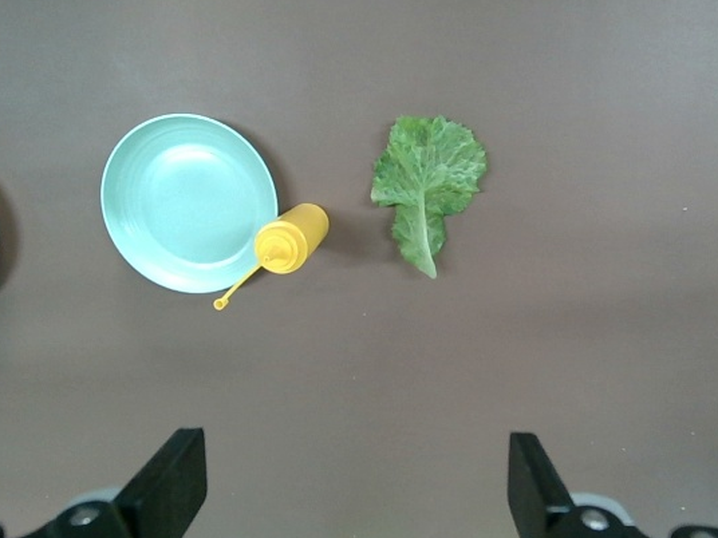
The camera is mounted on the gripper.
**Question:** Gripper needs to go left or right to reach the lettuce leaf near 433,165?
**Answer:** I'm going with right.

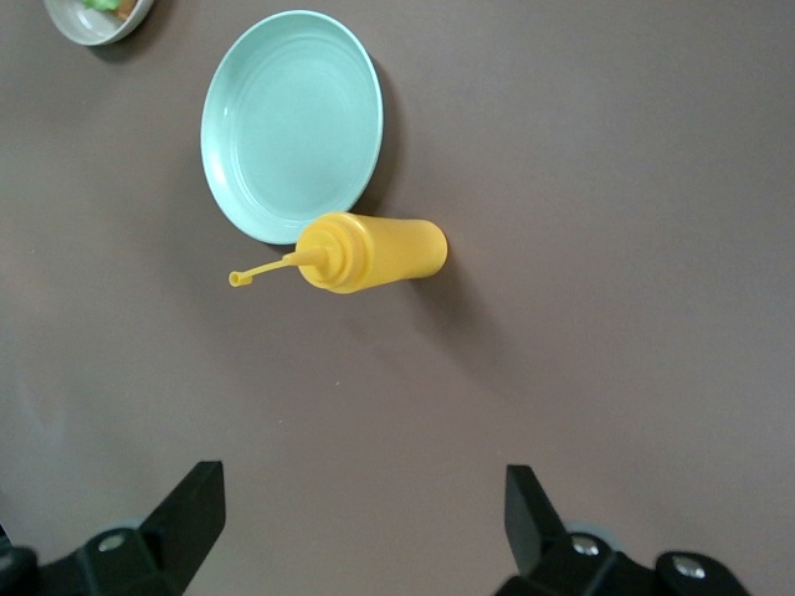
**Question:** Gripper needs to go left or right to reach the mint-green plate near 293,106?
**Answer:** I'm going with left.

